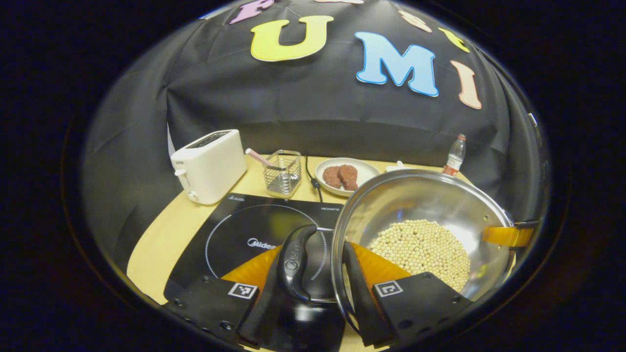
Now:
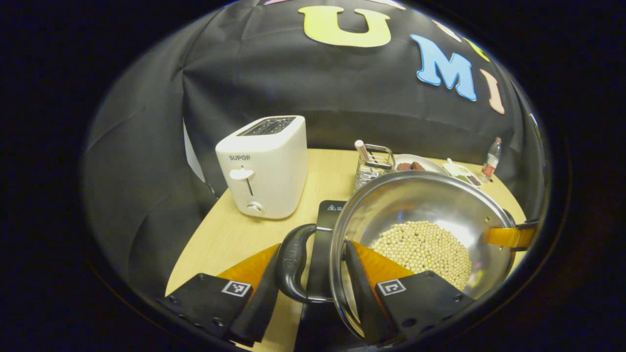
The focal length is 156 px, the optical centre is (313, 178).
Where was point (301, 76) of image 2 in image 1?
[247, 93]
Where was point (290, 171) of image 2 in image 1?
[209, 171]
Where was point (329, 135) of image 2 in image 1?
[271, 143]
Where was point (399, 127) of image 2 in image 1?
[335, 131]
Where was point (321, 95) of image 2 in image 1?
[262, 108]
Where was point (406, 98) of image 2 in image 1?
[341, 102]
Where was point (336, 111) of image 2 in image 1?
[275, 121]
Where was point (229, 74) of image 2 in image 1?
[198, 94]
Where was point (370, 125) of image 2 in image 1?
[307, 131]
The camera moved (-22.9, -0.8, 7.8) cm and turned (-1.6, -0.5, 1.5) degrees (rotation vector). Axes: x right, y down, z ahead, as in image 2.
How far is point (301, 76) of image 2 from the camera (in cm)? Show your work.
Same point in image 1: (247, 93)
Lens distortion: too large to triangulate
Estimated depth ≈ 40.9 cm
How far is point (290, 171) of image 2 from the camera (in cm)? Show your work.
Same point in image 1: (209, 171)
Lens distortion: too large to triangulate
Estimated depth ≈ 26.6 cm
